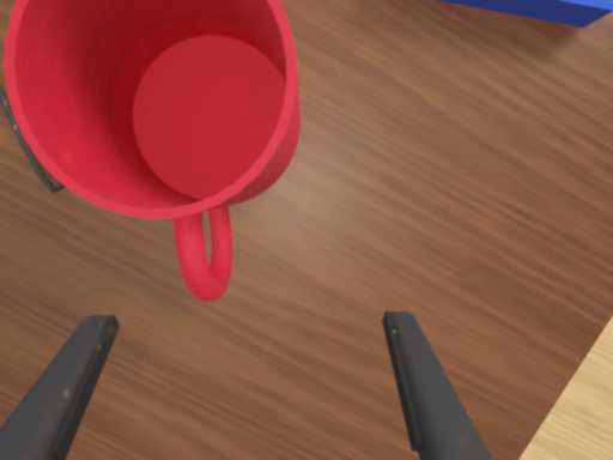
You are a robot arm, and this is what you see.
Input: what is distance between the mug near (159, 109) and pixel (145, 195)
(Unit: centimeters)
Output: 6.4
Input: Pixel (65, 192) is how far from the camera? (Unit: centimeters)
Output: 20.2
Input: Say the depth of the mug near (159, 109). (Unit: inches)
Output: 7.6
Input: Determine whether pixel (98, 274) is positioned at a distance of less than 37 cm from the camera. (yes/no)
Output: Yes.
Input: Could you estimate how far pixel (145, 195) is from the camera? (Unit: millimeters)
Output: 151
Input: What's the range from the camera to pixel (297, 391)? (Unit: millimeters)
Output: 214
